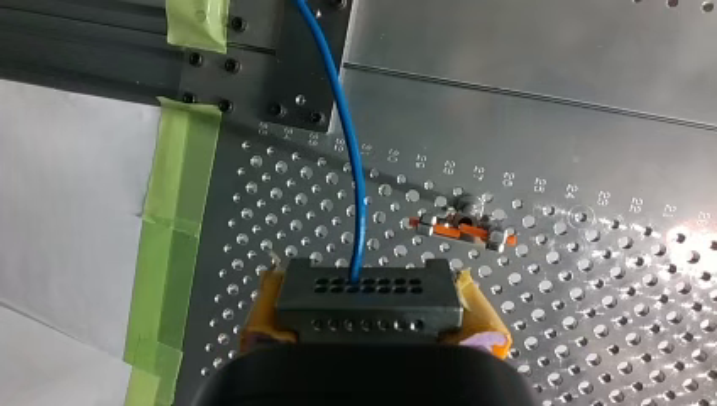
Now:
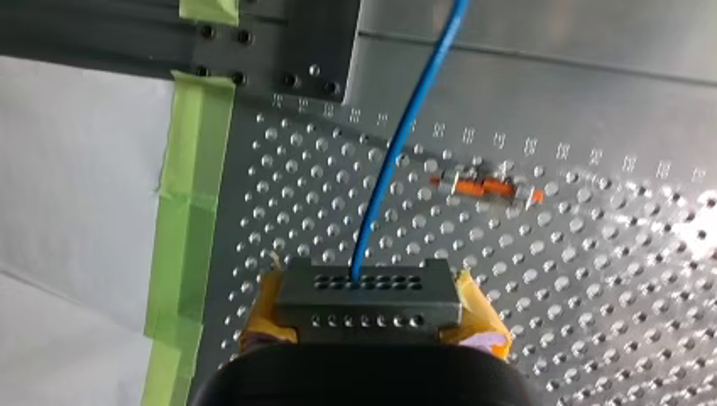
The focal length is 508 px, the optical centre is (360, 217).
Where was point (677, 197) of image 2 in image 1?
[649, 231]
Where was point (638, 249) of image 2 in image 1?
[611, 282]
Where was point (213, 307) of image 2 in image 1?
[193, 334]
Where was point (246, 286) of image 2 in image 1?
[227, 313]
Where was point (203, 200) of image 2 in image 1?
[186, 226]
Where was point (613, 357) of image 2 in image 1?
[586, 389]
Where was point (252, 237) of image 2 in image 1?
[235, 264]
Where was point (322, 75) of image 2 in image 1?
[307, 105]
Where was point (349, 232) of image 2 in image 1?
[332, 259]
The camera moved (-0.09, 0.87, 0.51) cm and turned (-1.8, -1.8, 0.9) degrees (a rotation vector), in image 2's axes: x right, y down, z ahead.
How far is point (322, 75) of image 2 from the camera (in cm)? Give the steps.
Match in image 1: (307, 105)
Lens distortion: small
With the camera's turn undone = (307, 105) rotated by (1.8, 1.8, -0.9) degrees = (321, 89)
Shift in y = 89 - 75 = 14 px
Pixels from centre = 89 - 217 = -128 px
Depth = (focal length × move down - pixels from centre × move ahead) / shift = (508 × 0.87 - (-128) × 0.51) / 14 = (441.96 - (-65.28)) / 14 = 507.24 / 14 = 36.2 cm
